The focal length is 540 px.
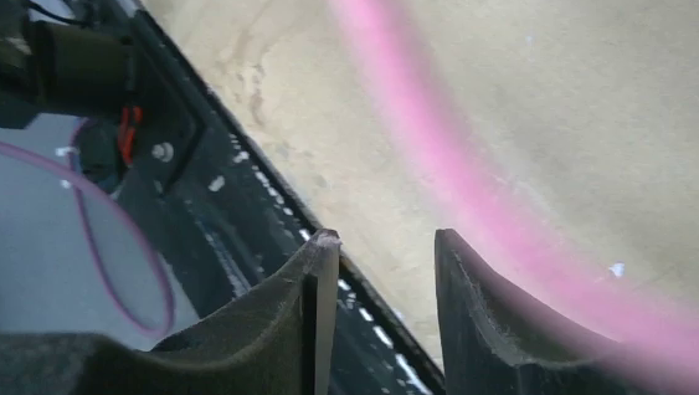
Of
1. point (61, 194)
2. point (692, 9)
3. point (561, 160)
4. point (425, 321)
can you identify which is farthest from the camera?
point (61, 194)

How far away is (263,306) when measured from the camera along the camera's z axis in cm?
9.2

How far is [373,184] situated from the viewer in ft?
0.944

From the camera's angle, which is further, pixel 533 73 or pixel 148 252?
pixel 148 252

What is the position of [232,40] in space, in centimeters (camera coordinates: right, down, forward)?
(-7.6, -10.3, 35.8)

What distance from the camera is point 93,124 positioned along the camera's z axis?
44.6 centimetres

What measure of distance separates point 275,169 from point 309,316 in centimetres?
24.5

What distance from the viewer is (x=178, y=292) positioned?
38.7 cm

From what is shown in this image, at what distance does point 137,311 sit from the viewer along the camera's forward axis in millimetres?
422

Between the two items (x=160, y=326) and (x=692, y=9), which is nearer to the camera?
(x=692, y=9)

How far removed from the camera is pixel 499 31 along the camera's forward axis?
0.239 m

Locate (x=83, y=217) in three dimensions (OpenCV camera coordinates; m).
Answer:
(-0.220, 0.017, 0.465)

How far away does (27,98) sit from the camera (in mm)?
344

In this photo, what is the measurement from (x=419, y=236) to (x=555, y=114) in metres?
0.089

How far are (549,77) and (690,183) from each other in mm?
71

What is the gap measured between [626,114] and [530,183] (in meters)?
0.048

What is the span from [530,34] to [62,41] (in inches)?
11.85

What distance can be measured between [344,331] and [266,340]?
22.9 centimetres

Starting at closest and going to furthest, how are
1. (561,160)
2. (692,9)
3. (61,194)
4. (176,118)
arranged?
(692,9), (561,160), (176,118), (61,194)

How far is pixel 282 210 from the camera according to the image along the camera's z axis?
0.327 meters

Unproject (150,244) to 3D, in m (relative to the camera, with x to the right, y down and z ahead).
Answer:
(-0.145, 0.034, 0.407)

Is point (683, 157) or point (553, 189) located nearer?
point (683, 157)

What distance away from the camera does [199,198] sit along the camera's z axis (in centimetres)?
37.4
